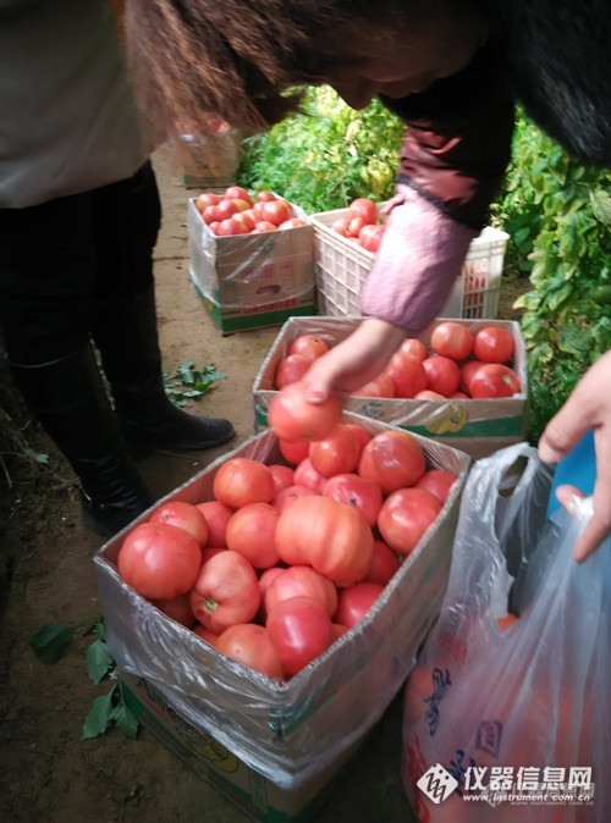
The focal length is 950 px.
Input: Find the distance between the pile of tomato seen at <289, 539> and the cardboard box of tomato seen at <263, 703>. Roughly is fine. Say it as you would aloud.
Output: twenty-two centimetres
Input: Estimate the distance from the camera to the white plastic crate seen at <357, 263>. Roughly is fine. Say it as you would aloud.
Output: one hundred eighty-seven centimetres
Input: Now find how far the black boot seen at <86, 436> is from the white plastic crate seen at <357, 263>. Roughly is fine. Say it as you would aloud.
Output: seventy-five centimetres
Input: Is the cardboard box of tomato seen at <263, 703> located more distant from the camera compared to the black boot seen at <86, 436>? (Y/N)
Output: N
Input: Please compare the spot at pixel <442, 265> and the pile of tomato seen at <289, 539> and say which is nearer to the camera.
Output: the spot at pixel <442, 265>
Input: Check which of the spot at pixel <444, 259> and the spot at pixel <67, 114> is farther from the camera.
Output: the spot at pixel <67, 114>
